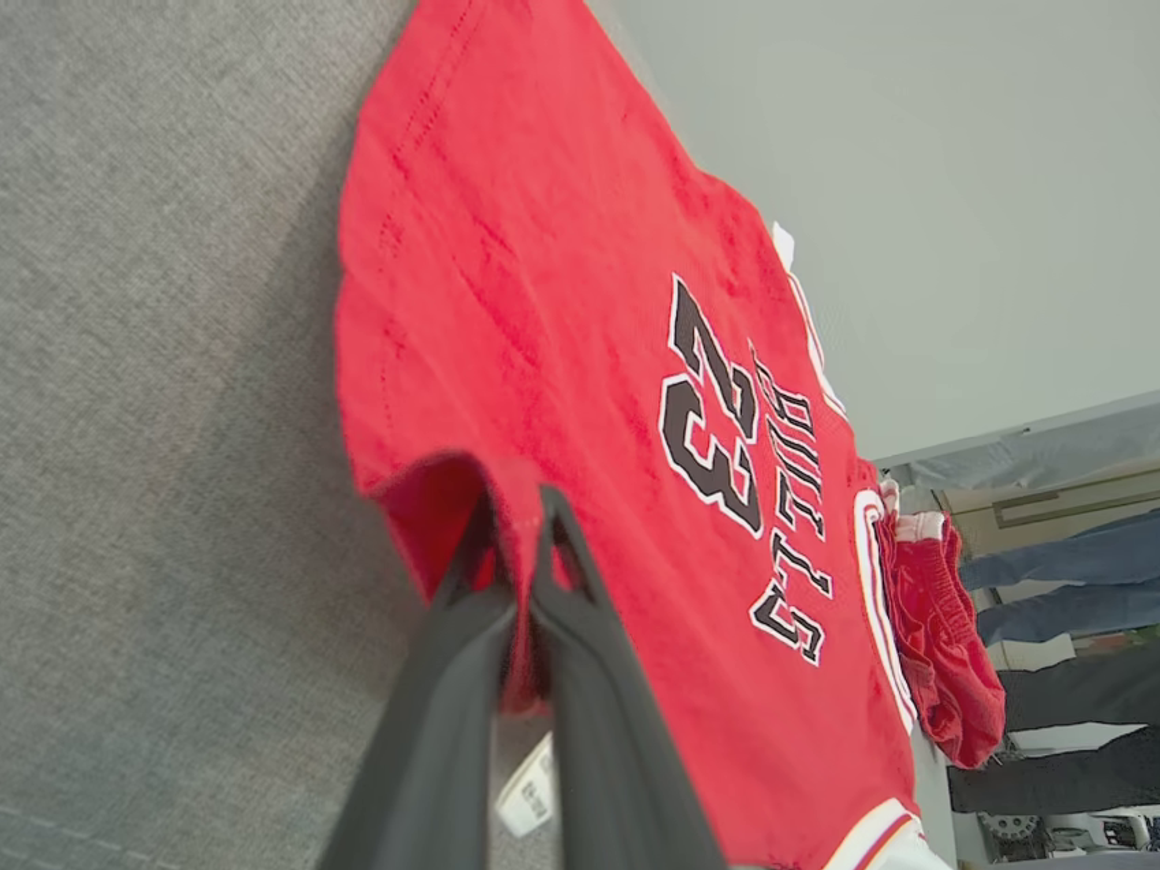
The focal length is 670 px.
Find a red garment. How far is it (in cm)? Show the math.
Pixel: (944, 660)
Endpoints: (905, 516), (977, 767)
Size in the image = sqrt((977 - 905)^2 + (767 - 516)^2) = 261 px
True size ≈ 18.1 cm
Depth = focal length * true size / size in the image = 670 * 18.1 / 261 = 46.5 cm
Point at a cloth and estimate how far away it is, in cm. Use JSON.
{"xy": [1127, 562], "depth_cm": 154.3}
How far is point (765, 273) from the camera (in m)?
0.347
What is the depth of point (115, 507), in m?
0.117
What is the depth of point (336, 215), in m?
0.151
